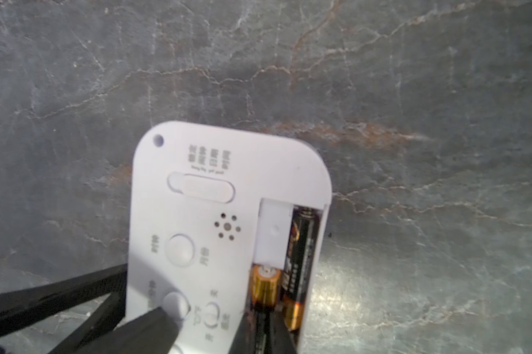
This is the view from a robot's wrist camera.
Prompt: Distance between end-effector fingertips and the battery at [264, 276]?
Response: About 2.2 cm from the battery at [264, 276].

